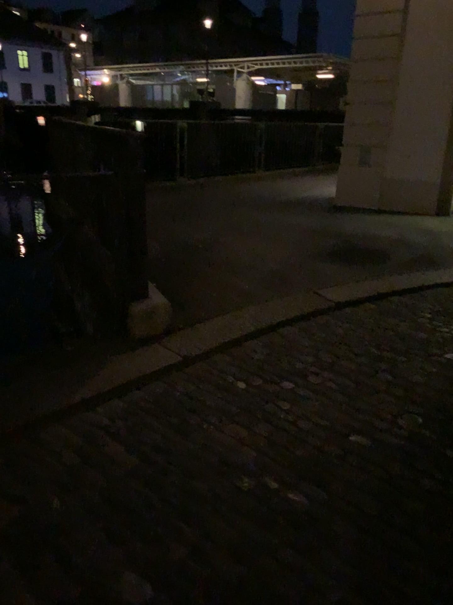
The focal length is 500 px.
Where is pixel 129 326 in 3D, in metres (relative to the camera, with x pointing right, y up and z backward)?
(-0.59, -0.19, -3.07)

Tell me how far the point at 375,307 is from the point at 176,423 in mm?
1987

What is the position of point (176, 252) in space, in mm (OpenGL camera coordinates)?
(-463, 408, -4746)

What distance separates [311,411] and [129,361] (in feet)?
3.48

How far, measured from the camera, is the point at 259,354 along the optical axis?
9.95 ft

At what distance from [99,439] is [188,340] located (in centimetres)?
104

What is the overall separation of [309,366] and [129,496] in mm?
1359

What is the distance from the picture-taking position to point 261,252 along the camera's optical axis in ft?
16.0

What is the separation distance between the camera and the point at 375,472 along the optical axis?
6.49 ft

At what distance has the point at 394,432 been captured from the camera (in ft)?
7.34

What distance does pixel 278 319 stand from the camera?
11.5ft

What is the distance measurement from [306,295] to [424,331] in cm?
96

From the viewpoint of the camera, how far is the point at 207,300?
373 centimetres

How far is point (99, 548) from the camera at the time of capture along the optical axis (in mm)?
1634

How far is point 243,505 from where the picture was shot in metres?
1.81

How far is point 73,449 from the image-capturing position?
2145 millimetres

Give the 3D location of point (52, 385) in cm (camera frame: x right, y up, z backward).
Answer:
(-90, -46, -257)
